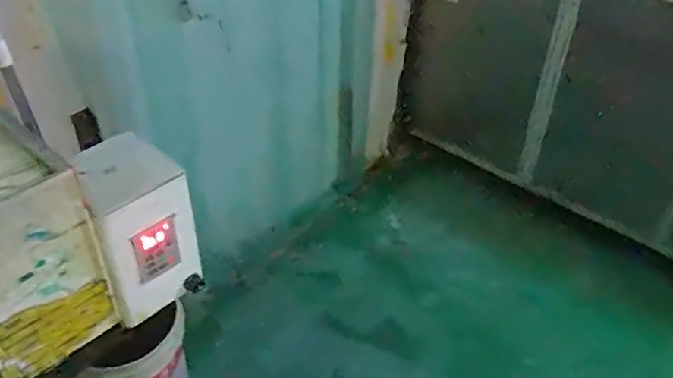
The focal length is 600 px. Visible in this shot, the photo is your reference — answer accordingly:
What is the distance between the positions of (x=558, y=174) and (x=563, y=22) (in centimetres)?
46.7

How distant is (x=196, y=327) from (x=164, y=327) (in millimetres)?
442

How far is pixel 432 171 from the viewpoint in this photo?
2.14m

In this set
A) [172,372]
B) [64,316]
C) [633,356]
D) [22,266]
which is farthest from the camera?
[633,356]

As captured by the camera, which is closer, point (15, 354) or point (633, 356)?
point (15, 354)

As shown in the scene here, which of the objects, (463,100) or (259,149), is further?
(463,100)

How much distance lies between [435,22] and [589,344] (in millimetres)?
1114

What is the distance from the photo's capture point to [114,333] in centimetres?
129.2

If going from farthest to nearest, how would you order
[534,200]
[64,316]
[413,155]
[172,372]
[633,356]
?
[413,155]
[534,200]
[633,356]
[172,372]
[64,316]

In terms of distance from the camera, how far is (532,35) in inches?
71.04

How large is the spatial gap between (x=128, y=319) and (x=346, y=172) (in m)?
1.34

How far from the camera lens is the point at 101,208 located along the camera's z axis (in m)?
0.70

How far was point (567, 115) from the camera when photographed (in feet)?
5.99

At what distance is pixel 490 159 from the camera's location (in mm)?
2071

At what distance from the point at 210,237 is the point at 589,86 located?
4.000 ft

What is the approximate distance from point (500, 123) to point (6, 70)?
148.6 cm

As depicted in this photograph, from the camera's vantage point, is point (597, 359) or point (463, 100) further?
point (463, 100)

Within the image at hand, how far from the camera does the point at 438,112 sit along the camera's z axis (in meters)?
2.14

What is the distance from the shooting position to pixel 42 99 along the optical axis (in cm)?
123.5

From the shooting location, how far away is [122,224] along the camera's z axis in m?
0.73

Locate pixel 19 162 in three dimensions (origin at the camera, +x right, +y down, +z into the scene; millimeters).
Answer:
(-369, -30, 695)

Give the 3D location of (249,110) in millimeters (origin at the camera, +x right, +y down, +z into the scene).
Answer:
(-242, -218, 1662)

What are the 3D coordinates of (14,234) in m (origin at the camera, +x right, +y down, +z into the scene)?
(-0.344, 0.048, 0.638)
